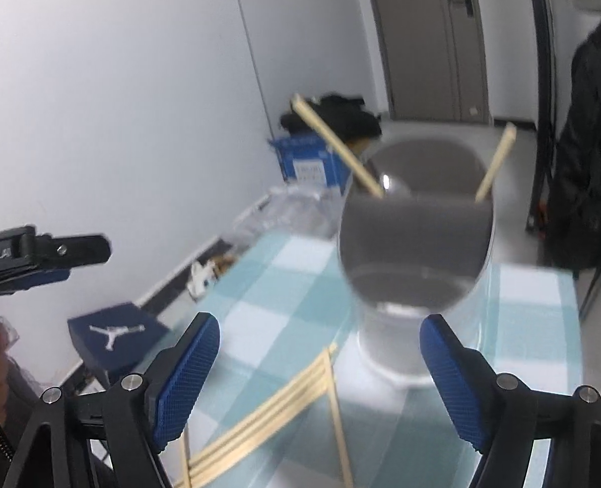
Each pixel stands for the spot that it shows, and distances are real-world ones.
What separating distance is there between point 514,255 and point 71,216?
4.600ft

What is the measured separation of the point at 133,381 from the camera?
2.93 inches

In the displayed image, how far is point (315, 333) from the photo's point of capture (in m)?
0.313

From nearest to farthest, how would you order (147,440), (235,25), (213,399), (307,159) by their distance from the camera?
(147,440) < (213,399) < (235,25) < (307,159)

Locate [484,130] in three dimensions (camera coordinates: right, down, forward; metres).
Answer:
(1.339, -0.829, 1.879)

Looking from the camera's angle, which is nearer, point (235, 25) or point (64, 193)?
point (64, 193)

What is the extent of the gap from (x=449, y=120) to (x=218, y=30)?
192.8 centimetres

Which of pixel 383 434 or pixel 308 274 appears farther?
pixel 308 274

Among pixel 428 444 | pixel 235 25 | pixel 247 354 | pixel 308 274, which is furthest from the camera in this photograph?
pixel 235 25

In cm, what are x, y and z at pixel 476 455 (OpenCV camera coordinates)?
(13.0, 16.4, 16.8)

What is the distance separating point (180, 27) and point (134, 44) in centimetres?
20.3

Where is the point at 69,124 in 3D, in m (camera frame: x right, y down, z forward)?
(-0.683, -0.336, 0.669)

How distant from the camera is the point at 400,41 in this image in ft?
6.483

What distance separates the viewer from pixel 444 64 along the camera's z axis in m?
1.905

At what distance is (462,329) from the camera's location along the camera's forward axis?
19.1 centimetres

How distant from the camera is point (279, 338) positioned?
31.7cm

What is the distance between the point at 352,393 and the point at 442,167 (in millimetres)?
201

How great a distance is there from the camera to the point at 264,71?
1272 mm

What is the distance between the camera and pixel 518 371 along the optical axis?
20.8 centimetres

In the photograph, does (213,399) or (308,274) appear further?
(308,274)

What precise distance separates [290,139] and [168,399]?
4.336ft

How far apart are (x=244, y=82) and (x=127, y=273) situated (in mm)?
896

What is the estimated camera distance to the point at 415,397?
0.227m
